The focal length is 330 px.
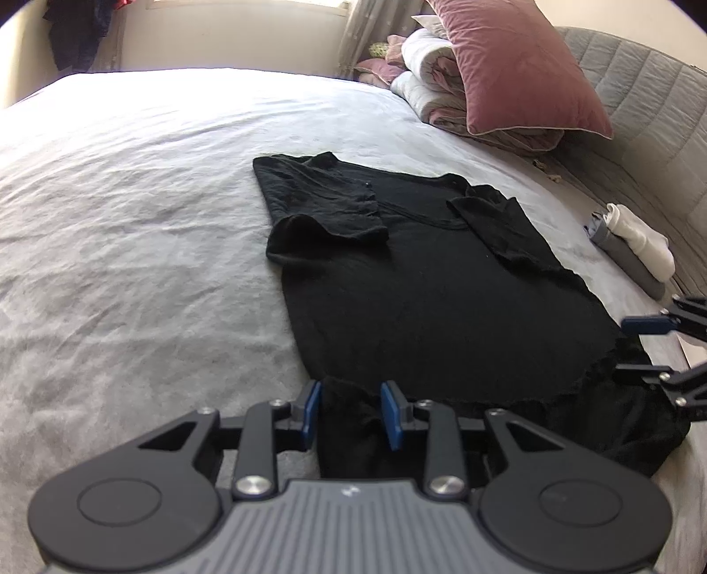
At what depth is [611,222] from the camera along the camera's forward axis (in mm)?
427

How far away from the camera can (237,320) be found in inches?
7.19

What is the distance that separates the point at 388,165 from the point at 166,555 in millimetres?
466

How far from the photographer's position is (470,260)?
0.975 feet

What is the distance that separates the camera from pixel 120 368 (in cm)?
13.9

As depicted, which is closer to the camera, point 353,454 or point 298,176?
point 353,454

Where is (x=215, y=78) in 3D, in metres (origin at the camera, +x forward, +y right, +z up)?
(0.781, -0.422, 0.726)

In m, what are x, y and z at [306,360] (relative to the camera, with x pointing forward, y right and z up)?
(0.171, -0.023, -0.026)

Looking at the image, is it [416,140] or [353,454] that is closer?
[353,454]

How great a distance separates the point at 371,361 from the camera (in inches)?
7.15

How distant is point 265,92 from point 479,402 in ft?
2.750

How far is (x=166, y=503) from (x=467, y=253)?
1.020 feet

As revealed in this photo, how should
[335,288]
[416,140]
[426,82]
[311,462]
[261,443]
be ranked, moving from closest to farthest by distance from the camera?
[261,443]
[311,462]
[335,288]
[416,140]
[426,82]

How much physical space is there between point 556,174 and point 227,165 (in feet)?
2.996

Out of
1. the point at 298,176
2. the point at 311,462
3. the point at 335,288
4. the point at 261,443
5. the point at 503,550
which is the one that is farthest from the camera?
the point at 298,176

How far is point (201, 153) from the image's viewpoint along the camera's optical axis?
340 mm

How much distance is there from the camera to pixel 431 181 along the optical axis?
0.419 metres

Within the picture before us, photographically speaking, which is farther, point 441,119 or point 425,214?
point 441,119

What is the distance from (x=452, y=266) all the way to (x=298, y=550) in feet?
0.882

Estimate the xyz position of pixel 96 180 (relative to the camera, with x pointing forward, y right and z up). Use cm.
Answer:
(25.4, -27.1, 13.9)

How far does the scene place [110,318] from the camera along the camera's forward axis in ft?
0.516

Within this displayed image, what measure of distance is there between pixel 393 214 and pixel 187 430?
0.935 ft

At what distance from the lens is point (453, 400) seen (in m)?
0.172
